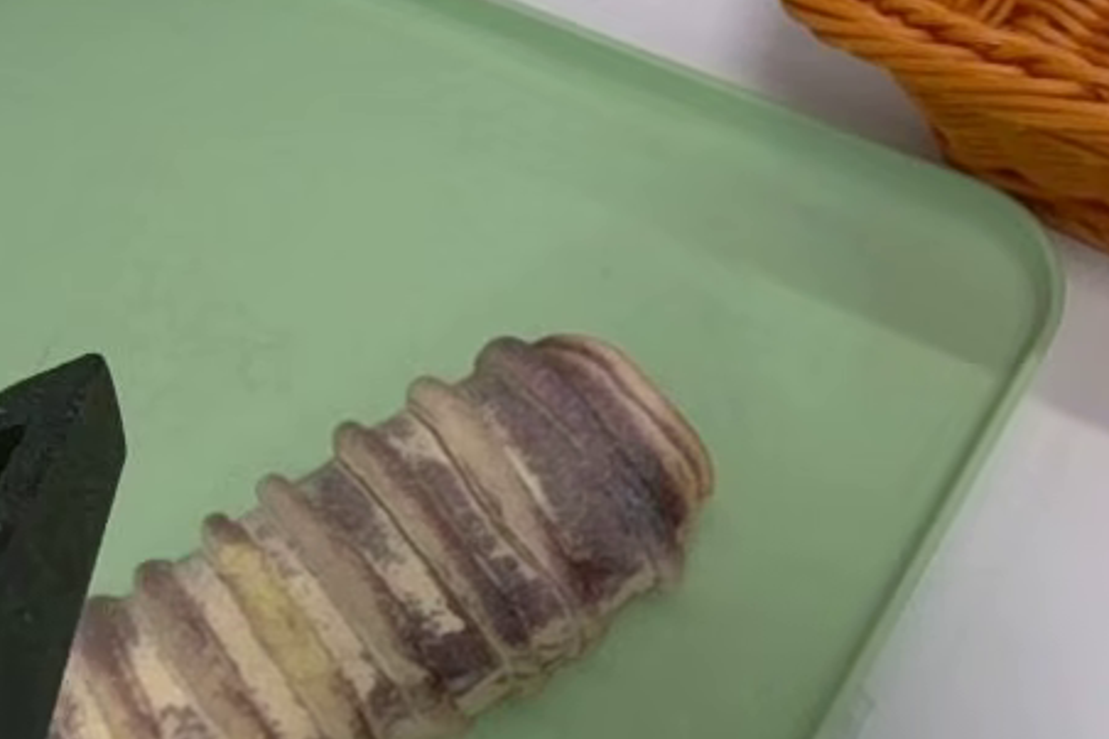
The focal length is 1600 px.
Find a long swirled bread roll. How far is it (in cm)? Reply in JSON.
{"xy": [430, 565], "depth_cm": 32.0}
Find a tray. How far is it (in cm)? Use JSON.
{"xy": [79, 116], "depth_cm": 44.3}
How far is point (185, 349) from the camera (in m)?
0.400
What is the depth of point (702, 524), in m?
0.362
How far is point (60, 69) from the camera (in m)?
0.453
